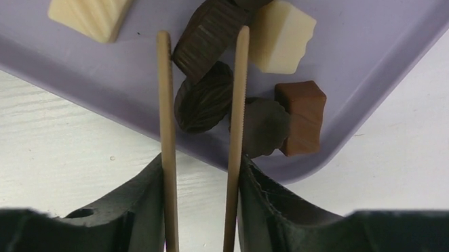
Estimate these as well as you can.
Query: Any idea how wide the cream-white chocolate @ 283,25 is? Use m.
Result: The cream-white chocolate @ 283,25: about 0.024 m.
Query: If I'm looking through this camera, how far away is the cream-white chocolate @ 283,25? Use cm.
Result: The camera is 10.8 cm from the cream-white chocolate @ 283,25.
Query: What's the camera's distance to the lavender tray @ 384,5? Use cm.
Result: 13.3 cm.
